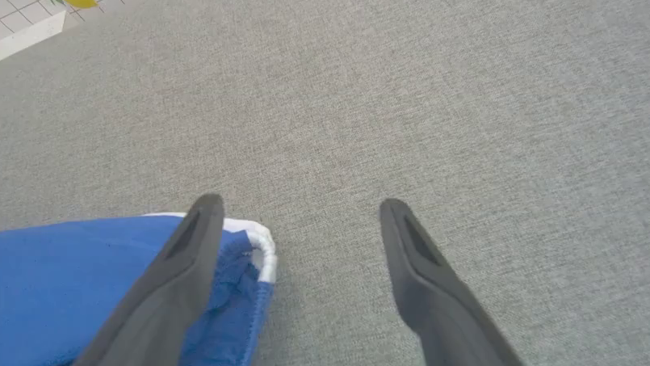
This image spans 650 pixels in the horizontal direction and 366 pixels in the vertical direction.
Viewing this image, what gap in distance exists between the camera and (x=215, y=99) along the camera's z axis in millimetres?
230

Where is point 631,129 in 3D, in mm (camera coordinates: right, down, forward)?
(126, -22, 173)

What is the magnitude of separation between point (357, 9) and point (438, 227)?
145mm

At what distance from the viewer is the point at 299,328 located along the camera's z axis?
0.537 feet

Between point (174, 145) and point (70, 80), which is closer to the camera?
point (174, 145)

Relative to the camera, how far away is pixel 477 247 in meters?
0.164

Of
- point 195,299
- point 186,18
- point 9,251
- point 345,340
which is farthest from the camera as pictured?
point 186,18

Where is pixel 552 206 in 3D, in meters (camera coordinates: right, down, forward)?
(0.090, 0.009, 0.165)

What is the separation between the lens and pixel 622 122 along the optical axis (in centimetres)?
17.5

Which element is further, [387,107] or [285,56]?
[285,56]

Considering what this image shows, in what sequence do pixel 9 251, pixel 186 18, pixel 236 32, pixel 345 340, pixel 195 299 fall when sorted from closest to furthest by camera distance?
pixel 195 299 < pixel 345 340 < pixel 9 251 < pixel 236 32 < pixel 186 18

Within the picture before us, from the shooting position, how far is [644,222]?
156mm

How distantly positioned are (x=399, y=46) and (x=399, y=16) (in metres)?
0.024

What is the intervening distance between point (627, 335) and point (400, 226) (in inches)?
4.08

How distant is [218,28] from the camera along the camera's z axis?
264 mm

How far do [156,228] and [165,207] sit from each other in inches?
1.19

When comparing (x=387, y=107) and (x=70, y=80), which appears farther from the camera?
(x=70, y=80)

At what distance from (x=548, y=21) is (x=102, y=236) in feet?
0.789

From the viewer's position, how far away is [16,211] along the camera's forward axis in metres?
0.223

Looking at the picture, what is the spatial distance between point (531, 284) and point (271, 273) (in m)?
0.097

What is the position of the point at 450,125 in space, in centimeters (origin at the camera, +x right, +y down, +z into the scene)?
(5.8, -2.7, 19.0)

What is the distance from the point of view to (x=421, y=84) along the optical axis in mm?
204

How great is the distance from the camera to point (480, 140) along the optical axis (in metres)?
0.184
